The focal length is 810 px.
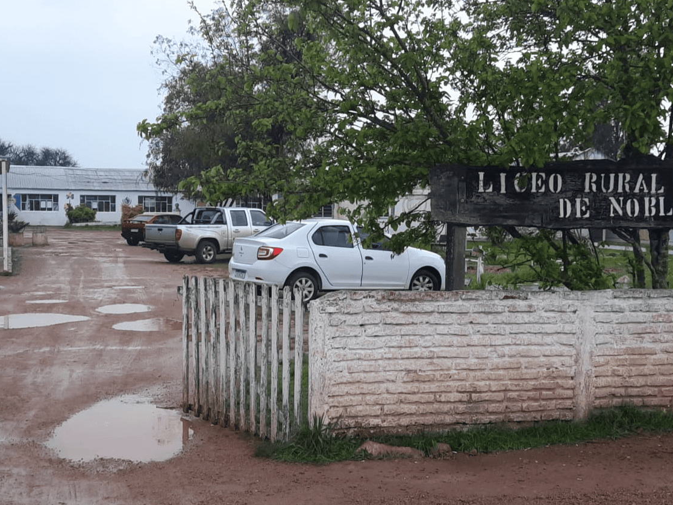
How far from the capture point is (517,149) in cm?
656

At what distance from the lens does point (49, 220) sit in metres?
62.6

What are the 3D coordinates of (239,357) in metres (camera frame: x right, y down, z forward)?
(-0.81, 0.88, 6.81)

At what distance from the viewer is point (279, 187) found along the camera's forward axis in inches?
287

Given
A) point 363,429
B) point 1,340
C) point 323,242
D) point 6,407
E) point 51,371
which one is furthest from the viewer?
point 323,242

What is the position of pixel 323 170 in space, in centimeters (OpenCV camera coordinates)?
(-11, -71, 701)

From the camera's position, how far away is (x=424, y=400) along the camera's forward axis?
21.0 ft

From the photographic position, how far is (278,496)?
528 centimetres

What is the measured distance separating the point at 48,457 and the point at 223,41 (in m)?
4.62

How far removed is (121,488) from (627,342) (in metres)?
4.20

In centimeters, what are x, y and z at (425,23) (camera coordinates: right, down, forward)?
(78, -201, 716)

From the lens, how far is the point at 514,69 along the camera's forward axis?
658 centimetres

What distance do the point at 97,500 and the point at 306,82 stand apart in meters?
4.13

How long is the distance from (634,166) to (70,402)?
18.8 feet

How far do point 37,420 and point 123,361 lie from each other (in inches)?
107

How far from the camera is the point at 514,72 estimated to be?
6.52 m

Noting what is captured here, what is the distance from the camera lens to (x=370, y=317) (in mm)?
6222

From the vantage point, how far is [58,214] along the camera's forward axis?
62.9 metres

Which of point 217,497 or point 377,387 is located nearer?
point 217,497

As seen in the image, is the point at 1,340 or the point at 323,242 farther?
the point at 323,242

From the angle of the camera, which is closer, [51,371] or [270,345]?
[270,345]

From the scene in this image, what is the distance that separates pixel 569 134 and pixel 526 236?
1.30 m

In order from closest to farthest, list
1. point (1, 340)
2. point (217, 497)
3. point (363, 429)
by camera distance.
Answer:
point (217, 497) → point (363, 429) → point (1, 340)
